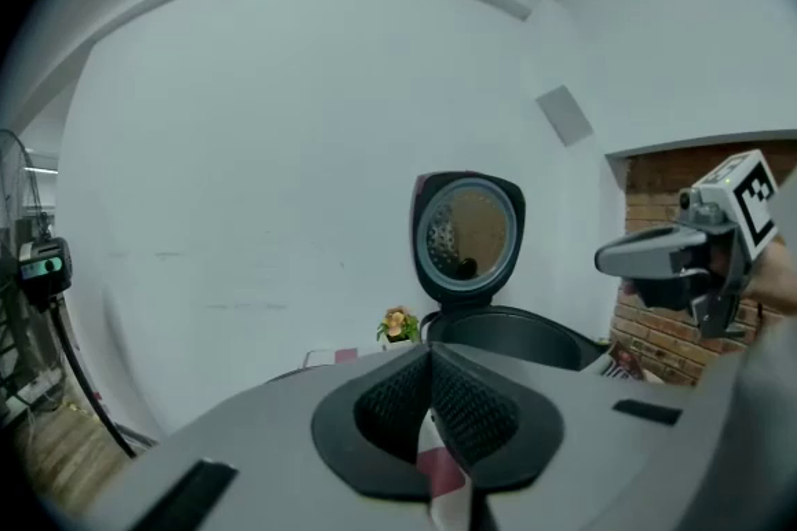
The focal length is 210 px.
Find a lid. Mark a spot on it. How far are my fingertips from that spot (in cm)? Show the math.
Where the fingertips would meet: pixel (443, 342), depth ≈ 11.0 cm
Lid: pixel (467, 215), depth ≈ 40.4 cm
Forward = object depth - fingertip depth = 40.4 - 11.0 = 29.4 cm
Right of the fingertips ≈ 6.8 cm
Down from the fingertips ≈ -11.8 cm
Total distance = sqrt(forward^2 + right^2 + down^2) = sqrt(29.4^2 + 6.8^2 + (-11.8)^2) = 32.4 cm
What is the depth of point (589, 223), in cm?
66.2
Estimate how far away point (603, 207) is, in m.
0.628
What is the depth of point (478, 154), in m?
0.611
